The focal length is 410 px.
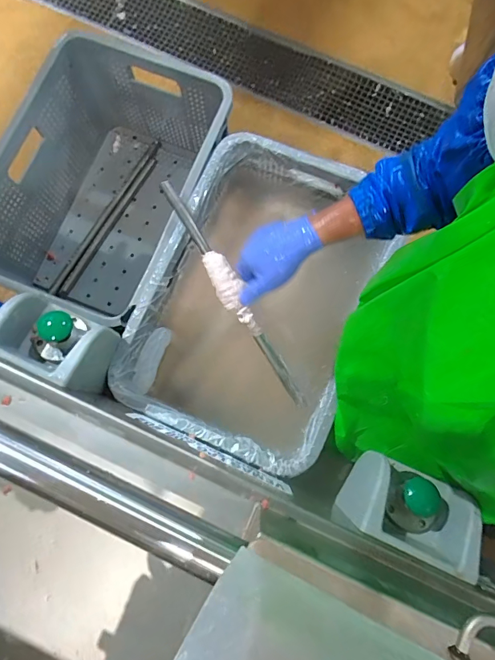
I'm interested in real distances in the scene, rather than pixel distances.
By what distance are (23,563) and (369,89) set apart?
197.9 cm

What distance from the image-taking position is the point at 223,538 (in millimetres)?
408

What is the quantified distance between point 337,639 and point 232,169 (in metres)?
0.752

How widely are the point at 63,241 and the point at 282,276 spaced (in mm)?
677

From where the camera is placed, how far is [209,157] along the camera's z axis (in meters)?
0.727

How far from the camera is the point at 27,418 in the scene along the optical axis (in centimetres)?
52.3

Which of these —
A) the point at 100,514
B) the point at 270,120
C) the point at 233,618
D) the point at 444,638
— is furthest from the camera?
the point at 270,120

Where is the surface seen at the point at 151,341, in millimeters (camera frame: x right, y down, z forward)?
(-176, 21, 742)

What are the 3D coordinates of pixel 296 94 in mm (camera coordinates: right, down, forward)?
(205, -993, 1708)

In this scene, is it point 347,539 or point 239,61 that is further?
point 239,61

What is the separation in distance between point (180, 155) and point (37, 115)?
0.332m

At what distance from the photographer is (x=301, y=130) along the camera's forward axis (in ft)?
5.474

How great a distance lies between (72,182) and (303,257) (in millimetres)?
714

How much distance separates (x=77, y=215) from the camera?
39.03 inches

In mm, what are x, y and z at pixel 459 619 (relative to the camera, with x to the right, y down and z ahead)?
(242, 331, 463)

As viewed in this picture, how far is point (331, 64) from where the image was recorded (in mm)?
1758

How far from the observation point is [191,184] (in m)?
0.722

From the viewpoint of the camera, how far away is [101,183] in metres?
1.014

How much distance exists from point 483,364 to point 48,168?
94.0 centimetres

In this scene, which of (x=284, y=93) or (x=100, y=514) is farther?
(x=284, y=93)

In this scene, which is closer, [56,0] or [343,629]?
[343,629]

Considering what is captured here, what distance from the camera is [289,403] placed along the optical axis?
2.692 feet

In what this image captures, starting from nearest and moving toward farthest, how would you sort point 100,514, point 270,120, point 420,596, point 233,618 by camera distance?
1. point 233,618
2. point 100,514
3. point 420,596
4. point 270,120
